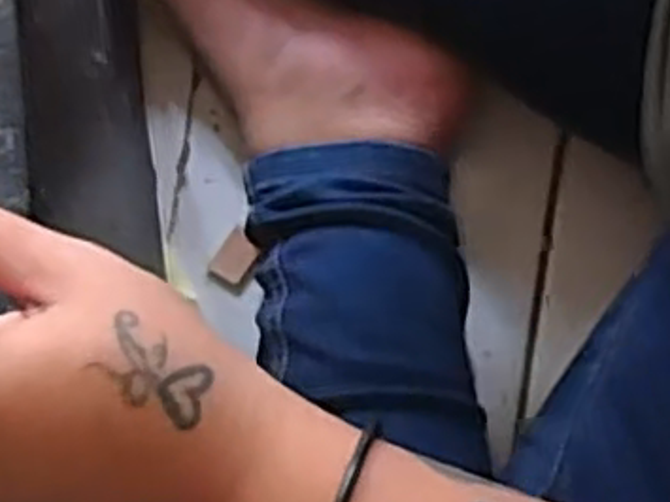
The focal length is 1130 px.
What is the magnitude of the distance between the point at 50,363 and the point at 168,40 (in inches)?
12.74

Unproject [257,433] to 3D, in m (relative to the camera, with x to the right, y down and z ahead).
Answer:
(-0.019, 0.045, 0.280)

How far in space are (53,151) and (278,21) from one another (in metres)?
0.113

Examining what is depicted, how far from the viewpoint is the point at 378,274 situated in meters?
0.460

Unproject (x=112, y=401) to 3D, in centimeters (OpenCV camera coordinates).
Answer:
(-5.2, 3.5, 26.5)

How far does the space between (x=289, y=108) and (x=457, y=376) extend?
0.140 metres

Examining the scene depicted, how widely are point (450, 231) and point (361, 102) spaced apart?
0.067 metres

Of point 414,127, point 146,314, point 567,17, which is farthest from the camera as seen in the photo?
point 414,127

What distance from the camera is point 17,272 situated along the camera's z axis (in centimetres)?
28.4

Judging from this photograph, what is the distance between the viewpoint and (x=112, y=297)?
10.94 inches

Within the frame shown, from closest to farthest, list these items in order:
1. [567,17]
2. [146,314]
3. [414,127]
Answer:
1. [146,314]
2. [567,17]
3. [414,127]

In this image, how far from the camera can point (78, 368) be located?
26.3 centimetres

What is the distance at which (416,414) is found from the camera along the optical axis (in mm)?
426

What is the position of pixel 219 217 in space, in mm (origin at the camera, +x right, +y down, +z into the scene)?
(-55, -16, 538)

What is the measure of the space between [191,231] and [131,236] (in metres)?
0.084

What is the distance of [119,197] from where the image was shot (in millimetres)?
456

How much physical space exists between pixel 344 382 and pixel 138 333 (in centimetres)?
16.9

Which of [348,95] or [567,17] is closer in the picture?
[567,17]

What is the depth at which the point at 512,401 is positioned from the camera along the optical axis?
51.8 cm

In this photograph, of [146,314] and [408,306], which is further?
[408,306]

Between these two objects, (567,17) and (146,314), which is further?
(567,17)

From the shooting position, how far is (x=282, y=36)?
0.487 m

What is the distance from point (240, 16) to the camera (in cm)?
49.1
